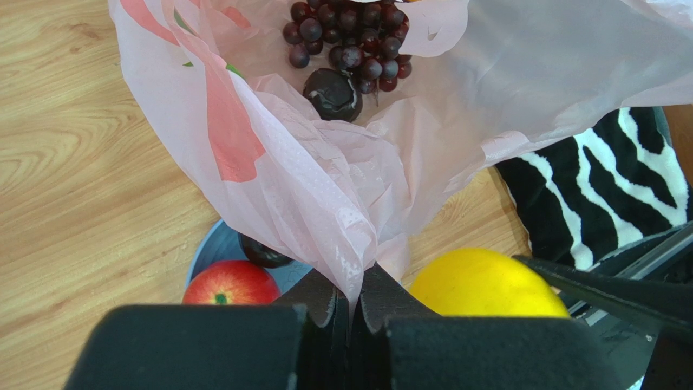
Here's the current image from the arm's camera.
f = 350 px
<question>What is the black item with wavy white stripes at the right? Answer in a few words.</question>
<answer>A zebra-patterned cloth item</answer>
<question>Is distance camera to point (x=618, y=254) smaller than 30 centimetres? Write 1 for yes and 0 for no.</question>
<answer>0</answer>
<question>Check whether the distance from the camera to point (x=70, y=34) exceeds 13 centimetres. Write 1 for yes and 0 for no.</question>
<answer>1</answer>
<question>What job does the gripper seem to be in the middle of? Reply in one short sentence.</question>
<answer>It seems to be handling a plastic bag while fruit is moved between the bag and a blue dish.</answer>
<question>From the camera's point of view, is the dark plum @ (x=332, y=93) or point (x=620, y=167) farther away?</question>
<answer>point (x=620, y=167)</answer>
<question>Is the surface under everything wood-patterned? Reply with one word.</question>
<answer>Yes</answer>
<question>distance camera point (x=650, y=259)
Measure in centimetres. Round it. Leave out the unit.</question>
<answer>46</answer>
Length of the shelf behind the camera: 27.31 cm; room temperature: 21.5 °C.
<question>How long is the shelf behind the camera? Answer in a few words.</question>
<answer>27.31 cm</answer>
